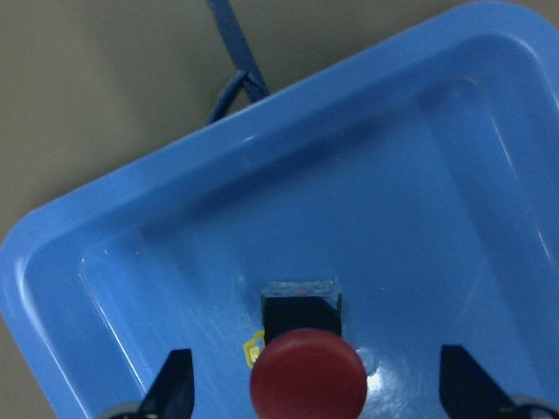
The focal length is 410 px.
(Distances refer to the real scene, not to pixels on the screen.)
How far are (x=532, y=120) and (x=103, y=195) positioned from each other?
176 millimetres

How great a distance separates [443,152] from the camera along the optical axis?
0.185 metres

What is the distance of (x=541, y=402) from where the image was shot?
0.097 meters

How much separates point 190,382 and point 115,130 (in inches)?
4.94

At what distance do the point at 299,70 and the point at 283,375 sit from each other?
13.3cm

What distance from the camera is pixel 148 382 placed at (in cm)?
20.4

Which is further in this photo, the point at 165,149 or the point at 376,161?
the point at 376,161

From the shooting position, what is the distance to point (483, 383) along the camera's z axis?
0.356 ft

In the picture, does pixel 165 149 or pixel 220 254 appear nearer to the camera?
pixel 165 149

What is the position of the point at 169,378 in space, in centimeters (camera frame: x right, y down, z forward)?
(-3.4, 4.9, 11.9)

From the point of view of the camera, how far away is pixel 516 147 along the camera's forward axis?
17.8 centimetres

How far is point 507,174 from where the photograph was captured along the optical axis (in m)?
0.183

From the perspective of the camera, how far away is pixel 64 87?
194 mm

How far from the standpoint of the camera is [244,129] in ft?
0.521

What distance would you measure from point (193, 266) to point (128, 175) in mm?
58

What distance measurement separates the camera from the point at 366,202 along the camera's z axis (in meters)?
0.191

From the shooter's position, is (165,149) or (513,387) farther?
(513,387)

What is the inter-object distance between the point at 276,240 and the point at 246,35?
0.097 meters

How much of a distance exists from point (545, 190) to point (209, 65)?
161mm

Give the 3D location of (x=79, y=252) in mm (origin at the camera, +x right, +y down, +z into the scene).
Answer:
(-98, 21, 193)

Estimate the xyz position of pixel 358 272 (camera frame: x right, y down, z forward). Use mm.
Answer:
(35, 31, 199)
